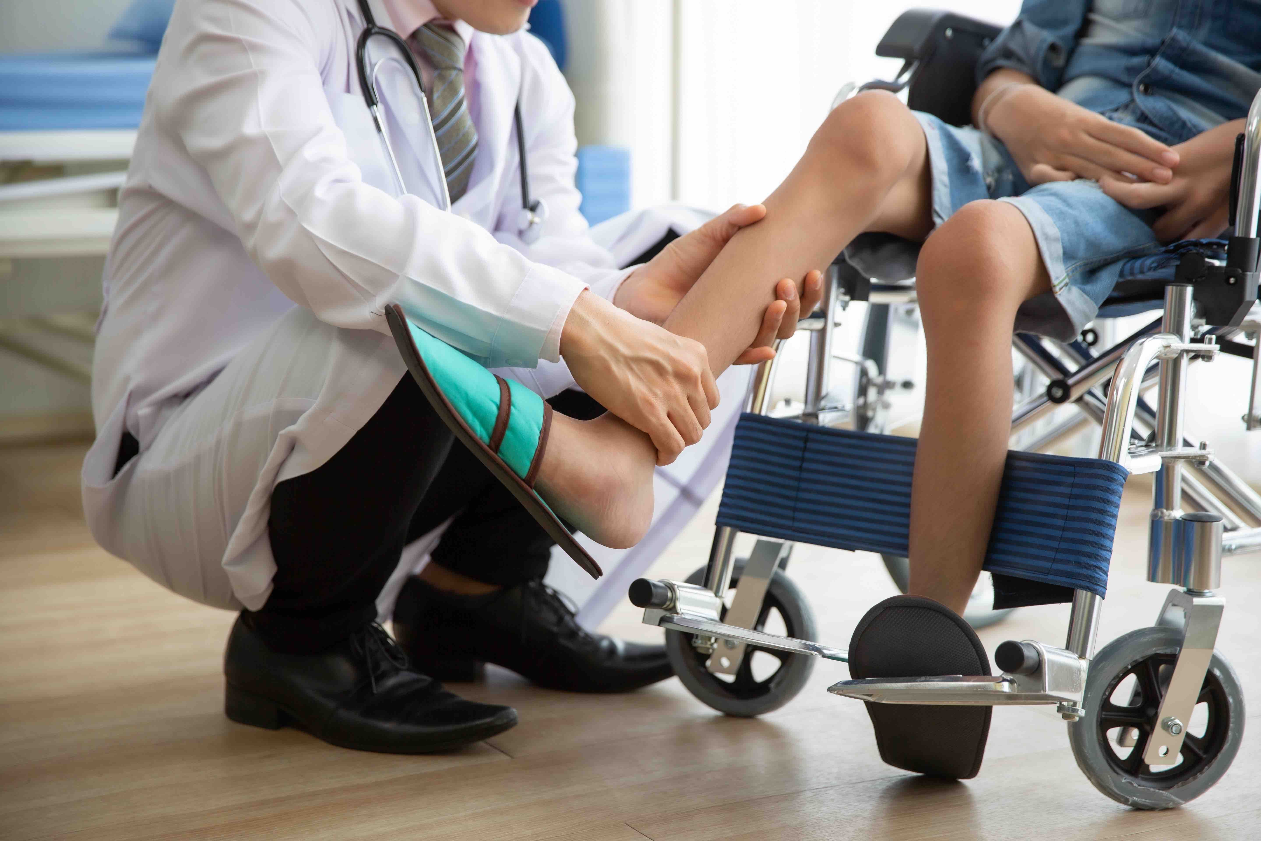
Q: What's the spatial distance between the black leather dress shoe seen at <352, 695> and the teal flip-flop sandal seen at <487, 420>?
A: Just about 0.41 m.
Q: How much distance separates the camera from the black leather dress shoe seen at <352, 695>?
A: Close to 1.68 m.
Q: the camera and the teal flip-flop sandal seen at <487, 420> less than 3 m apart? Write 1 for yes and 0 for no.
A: 1
